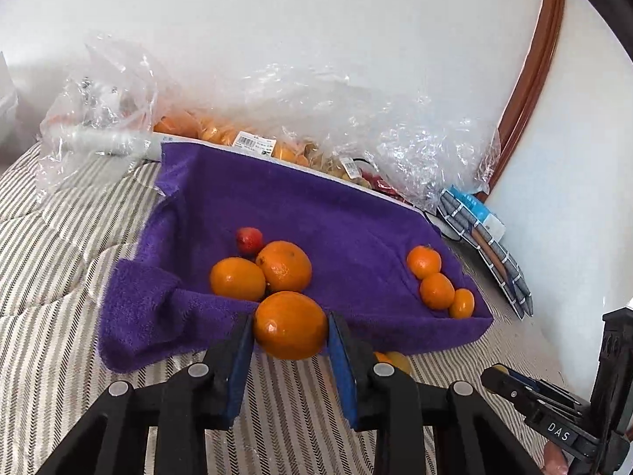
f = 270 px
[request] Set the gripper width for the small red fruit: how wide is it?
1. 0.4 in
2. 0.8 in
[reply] 2
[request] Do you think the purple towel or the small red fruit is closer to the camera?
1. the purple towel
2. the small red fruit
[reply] 1
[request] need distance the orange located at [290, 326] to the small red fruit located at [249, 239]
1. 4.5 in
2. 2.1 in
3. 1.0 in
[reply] 1
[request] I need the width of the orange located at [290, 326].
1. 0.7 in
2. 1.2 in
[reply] 2
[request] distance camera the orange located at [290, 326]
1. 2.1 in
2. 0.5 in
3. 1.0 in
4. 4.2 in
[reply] 4
